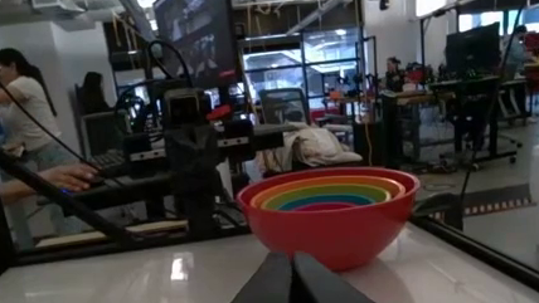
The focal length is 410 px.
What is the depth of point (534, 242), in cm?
240.9
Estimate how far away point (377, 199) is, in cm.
61.7
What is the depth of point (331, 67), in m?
5.215
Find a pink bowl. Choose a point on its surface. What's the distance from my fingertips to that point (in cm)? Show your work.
Where the fingertips would meet: pixel (287, 269), depth ≈ 10.9 cm
Pink bowl: pixel (343, 235), depth ≈ 49.9 cm
Ahead = object depth - fingertip depth = 49.9 - 10.9 = 39.0 cm
Right of the fingertips ≈ 10.6 cm
Down from the fingertips ≈ 2.5 cm
Total distance = sqrt(ahead^2 + right^2 + down^2) = sqrt(39.0^2 + 10.6^2 + 2.5^2) = 40.5 cm
